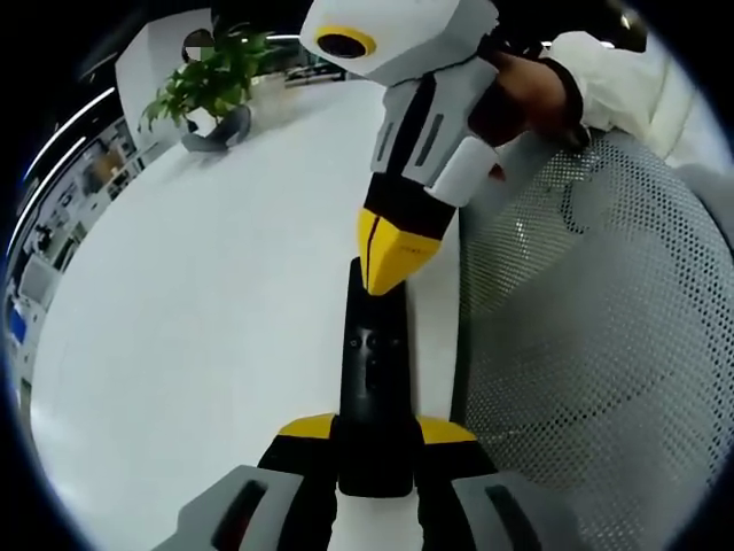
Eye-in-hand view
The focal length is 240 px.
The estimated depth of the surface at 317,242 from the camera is 201 mm.
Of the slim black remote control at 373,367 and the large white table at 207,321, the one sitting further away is the large white table.
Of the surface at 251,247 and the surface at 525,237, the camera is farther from the surface at 251,247.
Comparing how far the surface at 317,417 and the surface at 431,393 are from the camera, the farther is the surface at 431,393.
